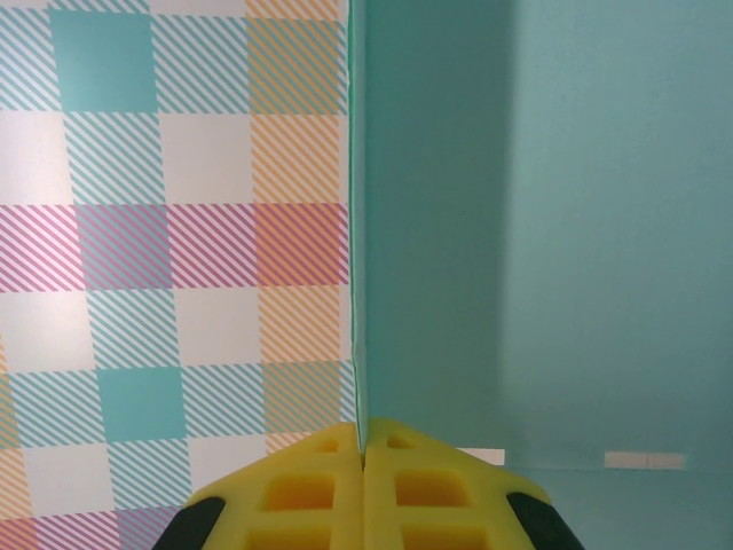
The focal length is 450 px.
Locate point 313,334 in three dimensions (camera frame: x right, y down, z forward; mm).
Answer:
(-52, 63, 496)

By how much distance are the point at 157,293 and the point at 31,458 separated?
0.790 ft

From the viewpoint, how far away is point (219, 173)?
451 millimetres

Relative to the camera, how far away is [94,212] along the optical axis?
17.59 inches

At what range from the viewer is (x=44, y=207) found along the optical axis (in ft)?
1.447

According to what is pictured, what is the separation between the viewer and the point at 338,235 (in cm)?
47.6

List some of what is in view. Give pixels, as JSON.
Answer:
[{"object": "upright wall", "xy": [515, 230]}]

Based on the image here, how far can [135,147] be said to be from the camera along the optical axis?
43.8 centimetres

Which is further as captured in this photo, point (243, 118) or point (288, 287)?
point (288, 287)

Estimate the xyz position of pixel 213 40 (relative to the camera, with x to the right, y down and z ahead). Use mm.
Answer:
(-139, -225, 425)

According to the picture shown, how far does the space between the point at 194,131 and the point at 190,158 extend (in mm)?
27

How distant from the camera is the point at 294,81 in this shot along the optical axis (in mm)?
439

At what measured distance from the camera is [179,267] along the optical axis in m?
0.466

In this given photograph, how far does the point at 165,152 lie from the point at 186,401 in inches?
10.52

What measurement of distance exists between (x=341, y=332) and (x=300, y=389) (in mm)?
81

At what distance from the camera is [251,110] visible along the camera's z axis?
0.441 meters

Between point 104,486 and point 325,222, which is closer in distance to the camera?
point 325,222

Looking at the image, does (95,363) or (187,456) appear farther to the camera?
(187,456)
